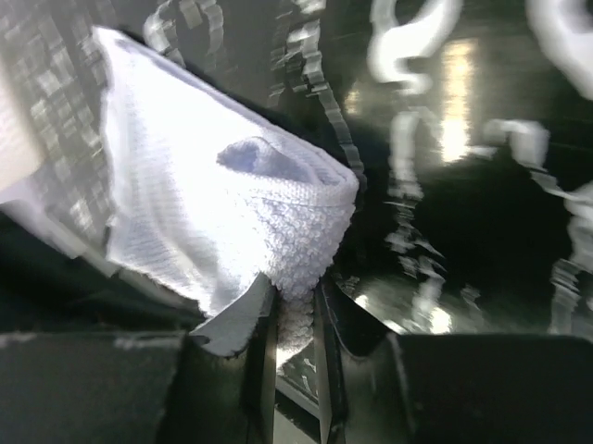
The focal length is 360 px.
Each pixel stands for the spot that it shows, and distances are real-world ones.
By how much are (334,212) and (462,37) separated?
60 mm

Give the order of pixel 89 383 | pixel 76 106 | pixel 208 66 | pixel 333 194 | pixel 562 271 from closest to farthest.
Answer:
pixel 89 383 < pixel 562 271 < pixel 333 194 < pixel 208 66 < pixel 76 106

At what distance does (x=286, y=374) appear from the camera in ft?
0.73

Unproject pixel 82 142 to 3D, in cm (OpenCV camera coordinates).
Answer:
(-19.0, -7.3, 31.4)

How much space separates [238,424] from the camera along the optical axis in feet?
0.21

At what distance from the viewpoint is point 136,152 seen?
0.684 ft

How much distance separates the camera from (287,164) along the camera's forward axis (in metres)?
0.12

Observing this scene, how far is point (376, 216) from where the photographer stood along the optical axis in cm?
12.4

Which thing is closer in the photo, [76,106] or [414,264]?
[414,264]

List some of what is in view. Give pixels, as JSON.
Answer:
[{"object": "folded towel", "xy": [213, 203]}]

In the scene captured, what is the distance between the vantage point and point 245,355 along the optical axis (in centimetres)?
6.1

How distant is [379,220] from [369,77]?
0.05m

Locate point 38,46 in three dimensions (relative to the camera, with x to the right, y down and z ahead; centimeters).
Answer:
(-21.3, -14.6, 29.3)

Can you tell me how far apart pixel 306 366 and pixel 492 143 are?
155mm

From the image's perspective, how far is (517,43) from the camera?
3.07 inches

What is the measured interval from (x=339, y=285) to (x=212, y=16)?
4.66 inches

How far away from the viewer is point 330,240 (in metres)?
0.12

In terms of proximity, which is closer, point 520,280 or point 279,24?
point 520,280
